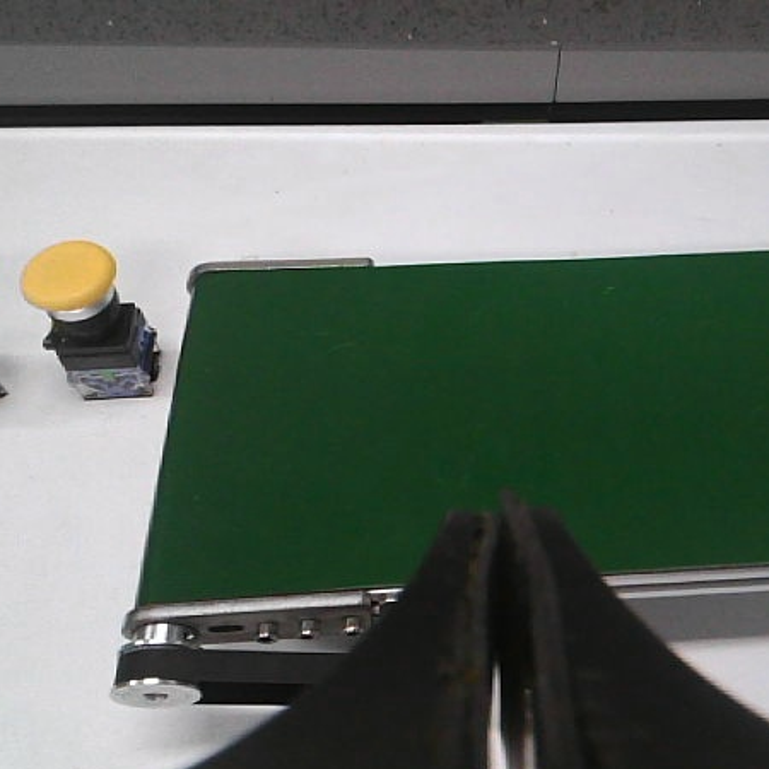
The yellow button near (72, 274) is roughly 4 cm across.
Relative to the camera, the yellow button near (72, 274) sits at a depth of 36 cm.
